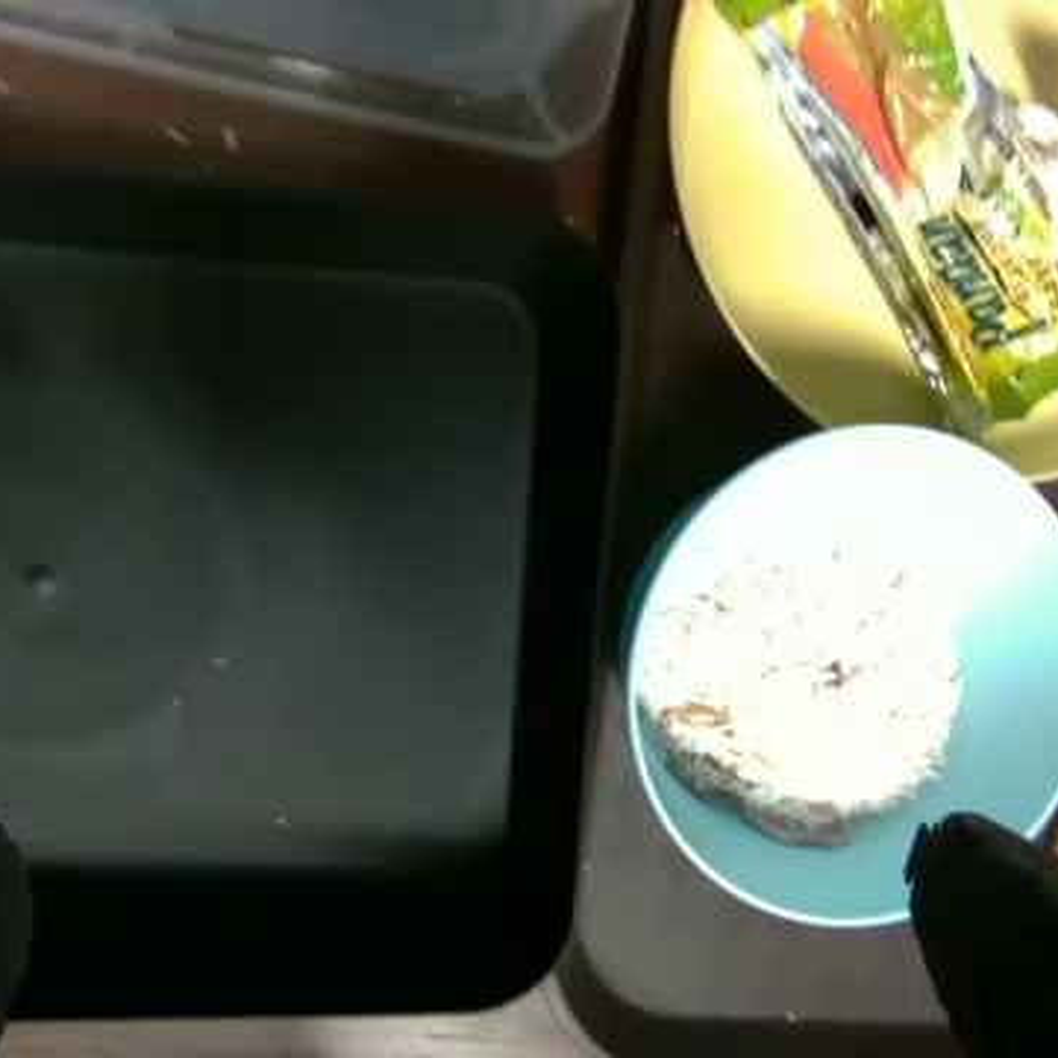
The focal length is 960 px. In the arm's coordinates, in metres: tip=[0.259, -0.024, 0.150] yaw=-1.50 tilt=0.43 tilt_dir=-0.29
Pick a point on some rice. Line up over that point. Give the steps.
Rice: at (797, 656)
Where the gripper would land: (362, 623)
Error right in the picture ≈ 0.122 m
Error up in the picture ≈ -0.011 m
Picture right, in the arm's axes = (cos(yaw), sin(yaw)) = (cos(-1.50), sin(-1.50)) = (0.071, -0.997)
Picture up, in the arm's axes = (-sin(yaw), cos(yaw)) = (0.997, 0.071)
Move = error right * picture right + error up * picture up = 0.122 * (0.071, -0.997) + (-0.011) * (0.997, 0.071) = (-0.002, -0.122) m
New position = tip + move = (0.259, -0.024) + (-0.002, -0.122) = (0.257, -0.146) m
Distance to move = sqrt((-0.002)^2 + (-0.122)^2) = 0.122 m
Already lined up (within 0.02 m)? 0.122 >= 0.02, so no
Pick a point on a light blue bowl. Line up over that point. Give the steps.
Light blue bowl: at (903, 495)
Where the gripper would land: (362, 623)
Error right in the picture ≈ 0.141 m
Error up in the picture ≈ 0.036 m
Picture right, in the arm's axes = (cos(yaw), sin(yaw)) = (cos(-1.50), sin(-1.50)) = (0.071, -0.997)
Picture up, in the arm's axes = (-sin(yaw), cos(yaw)) = (0.997, 0.071)
Move = error right * picture right + error up * picture up = 0.141 * (0.071, -0.997) + 0.036 * (0.997, 0.071) = (0.046, -0.138) m
New position = tip + move = (0.259, -0.024) + (0.046, -0.138) = (0.305, -0.162) m
Distance to move = sqrt(0.046^2 + (-0.138)^2) = 0.145 m
Already lined up (within 0.02 m)? 0.145 >= 0.02, so no
